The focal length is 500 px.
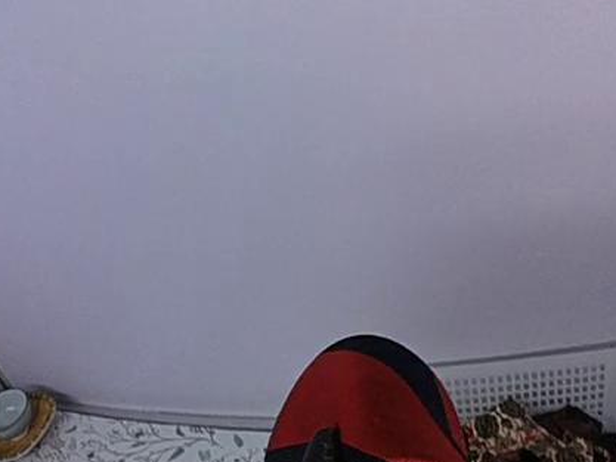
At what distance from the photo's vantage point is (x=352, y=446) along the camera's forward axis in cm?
8.3

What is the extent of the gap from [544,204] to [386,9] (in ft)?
0.812

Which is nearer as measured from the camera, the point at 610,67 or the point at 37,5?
the point at 610,67

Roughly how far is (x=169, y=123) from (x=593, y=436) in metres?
0.585

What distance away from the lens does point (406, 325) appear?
586 mm

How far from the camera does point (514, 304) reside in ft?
1.762

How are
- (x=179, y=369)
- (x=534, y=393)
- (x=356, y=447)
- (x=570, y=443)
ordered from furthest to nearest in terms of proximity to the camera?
(x=179, y=369) → (x=534, y=393) → (x=570, y=443) → (x=356, y=447)

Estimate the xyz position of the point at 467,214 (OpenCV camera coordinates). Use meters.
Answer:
(0.162, -0.015, 0.495)

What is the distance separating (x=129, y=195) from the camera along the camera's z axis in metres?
0.585

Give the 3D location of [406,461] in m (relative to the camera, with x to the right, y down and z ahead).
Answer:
(0.017, 0.041, 0.081)

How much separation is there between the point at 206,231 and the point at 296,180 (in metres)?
0.134

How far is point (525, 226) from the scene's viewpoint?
19.14 inches

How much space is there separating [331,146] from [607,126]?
0.274 m

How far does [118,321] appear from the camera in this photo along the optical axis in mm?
708

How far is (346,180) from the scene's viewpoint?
1.667ft

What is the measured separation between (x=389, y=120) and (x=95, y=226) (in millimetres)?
404

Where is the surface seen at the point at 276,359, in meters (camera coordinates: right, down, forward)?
(-0.042, 0.172, 0.664)

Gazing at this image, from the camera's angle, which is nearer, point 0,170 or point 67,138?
point 67,138

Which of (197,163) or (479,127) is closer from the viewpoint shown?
(479,127)

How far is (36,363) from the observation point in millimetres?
843

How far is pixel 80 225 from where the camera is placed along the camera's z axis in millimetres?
632

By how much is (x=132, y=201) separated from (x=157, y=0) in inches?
9.56

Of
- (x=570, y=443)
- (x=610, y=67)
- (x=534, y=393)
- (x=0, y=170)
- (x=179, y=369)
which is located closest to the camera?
(x=610, y=67)
